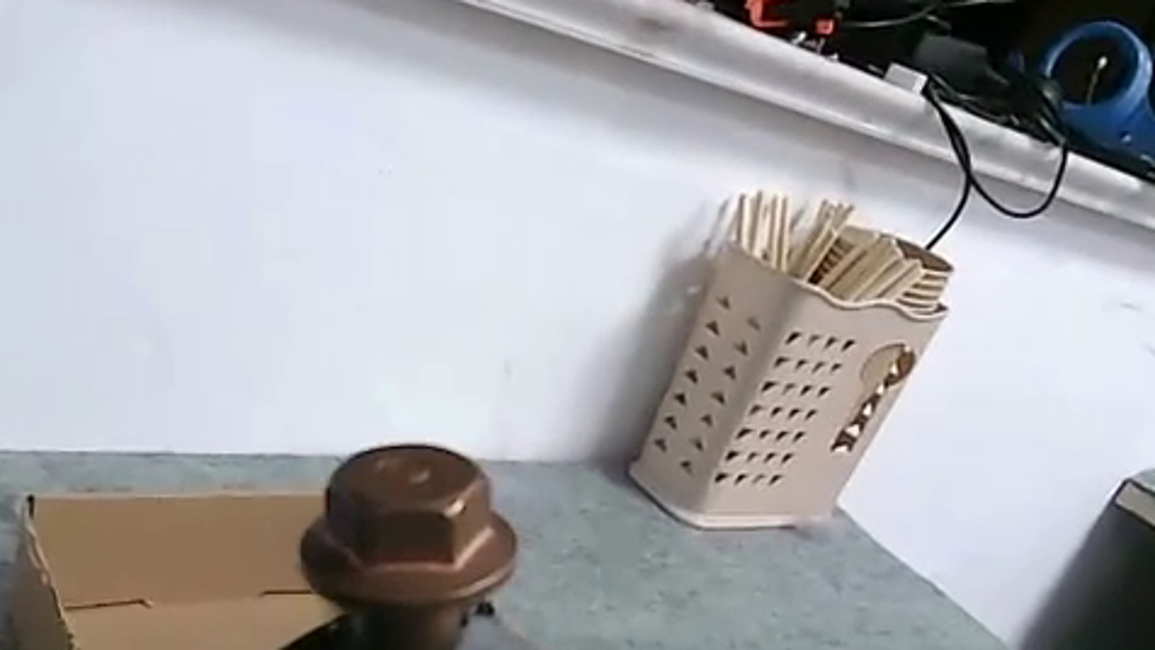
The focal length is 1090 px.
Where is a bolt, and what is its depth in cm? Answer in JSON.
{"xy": [406, 539], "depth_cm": 10.9}
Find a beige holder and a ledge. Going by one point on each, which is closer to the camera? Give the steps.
Beige holder: pixel (782, 411), depth: about 61.7 cm
Ledge: pixel (641, 18), depth: about 49.2 cm
Comparison: 49.2 < 61.7
Answer: ledge
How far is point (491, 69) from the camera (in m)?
0.501
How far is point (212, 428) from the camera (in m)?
0.534
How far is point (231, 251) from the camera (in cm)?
48.9
